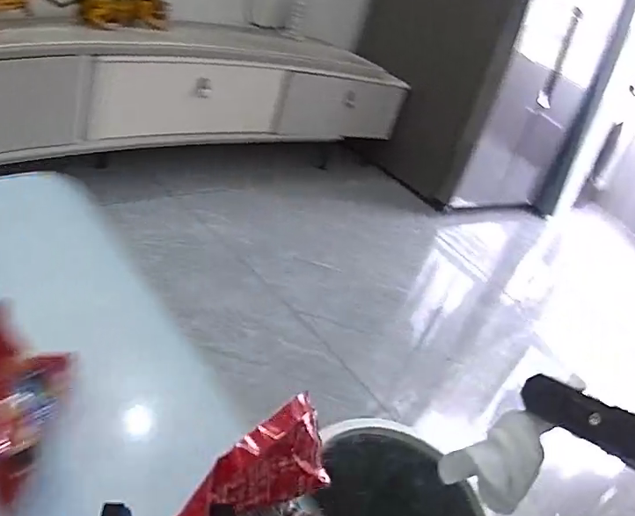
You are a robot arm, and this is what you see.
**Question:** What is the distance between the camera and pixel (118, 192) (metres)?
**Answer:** 1.345 m.

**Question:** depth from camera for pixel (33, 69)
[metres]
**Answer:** 1.019 m.

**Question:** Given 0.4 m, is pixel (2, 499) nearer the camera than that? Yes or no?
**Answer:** Yes.

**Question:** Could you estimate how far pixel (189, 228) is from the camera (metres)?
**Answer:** 1.304 m.

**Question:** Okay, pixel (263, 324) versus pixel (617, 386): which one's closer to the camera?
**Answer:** Pixel (263, 324).

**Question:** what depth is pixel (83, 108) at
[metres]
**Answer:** 1.170 m.

